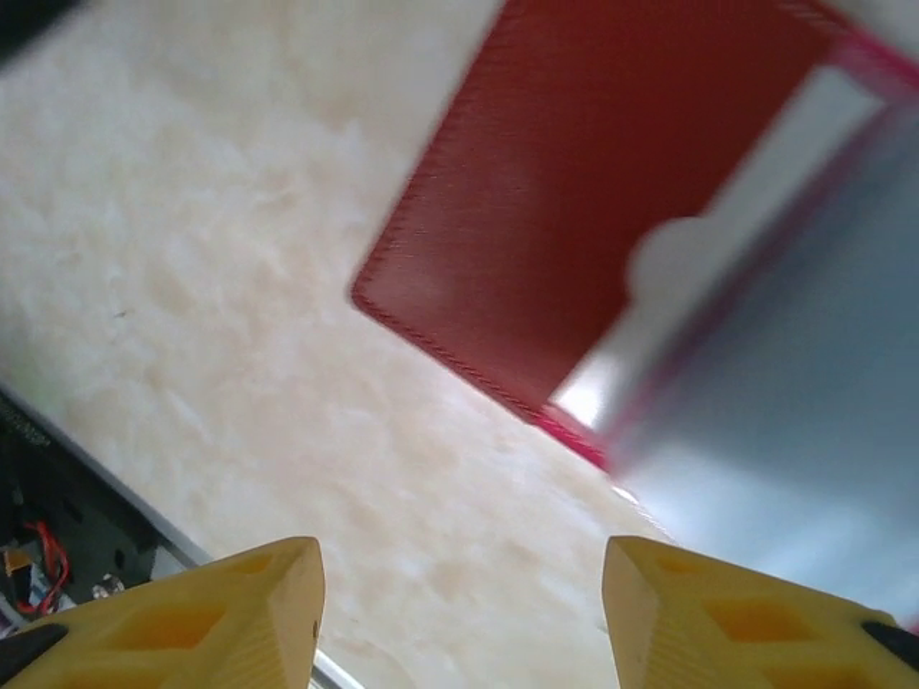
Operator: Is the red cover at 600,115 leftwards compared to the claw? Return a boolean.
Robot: False
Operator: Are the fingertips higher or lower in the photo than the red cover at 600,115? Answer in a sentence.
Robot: The fingertips are lower in the photo.
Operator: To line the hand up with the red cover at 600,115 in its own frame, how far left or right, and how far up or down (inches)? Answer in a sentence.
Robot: It's 1.2 inches to the right and 2.6 inches up.
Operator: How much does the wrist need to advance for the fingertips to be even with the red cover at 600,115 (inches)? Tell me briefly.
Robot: About 2.7 inches.
